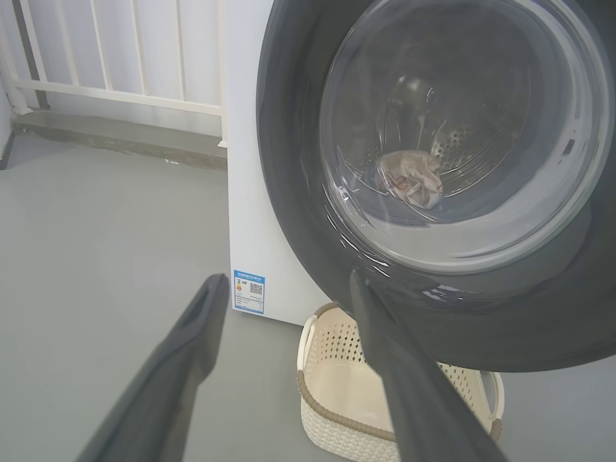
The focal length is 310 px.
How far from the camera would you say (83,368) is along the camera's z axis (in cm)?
50.5

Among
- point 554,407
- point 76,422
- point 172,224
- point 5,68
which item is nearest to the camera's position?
point 76,422

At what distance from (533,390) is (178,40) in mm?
1544

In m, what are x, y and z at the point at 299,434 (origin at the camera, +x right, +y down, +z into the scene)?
(-0.012, 0.333, 0.491)

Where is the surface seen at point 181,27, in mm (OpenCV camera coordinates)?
(-472, -759, 1166)

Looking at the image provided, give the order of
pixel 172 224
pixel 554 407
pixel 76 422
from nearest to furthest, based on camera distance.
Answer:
1. pixel 76 422
2. pixel 554 407
3. pixel 172 224

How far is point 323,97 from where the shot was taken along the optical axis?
465 mm

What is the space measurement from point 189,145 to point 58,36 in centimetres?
71.4

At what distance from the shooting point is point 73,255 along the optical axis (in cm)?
73.4

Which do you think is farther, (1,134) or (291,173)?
(1,134)

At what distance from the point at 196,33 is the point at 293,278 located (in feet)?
3.483

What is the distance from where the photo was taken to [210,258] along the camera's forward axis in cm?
83.0

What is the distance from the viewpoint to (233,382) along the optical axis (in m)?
0.545

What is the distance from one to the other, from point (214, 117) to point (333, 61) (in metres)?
1.053

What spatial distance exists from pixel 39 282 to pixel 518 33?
940 mm

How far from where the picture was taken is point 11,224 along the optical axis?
0.781m

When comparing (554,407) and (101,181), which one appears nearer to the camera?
(554,407)

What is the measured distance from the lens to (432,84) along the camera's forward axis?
1.462 feet

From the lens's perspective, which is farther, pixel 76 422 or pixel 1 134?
pixel 1 134

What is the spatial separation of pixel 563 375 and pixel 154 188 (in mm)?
1307

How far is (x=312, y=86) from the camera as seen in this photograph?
45.2 centimetres

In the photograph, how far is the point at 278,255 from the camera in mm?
626

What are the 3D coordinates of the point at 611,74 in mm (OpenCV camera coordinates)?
(344, -178, 352)
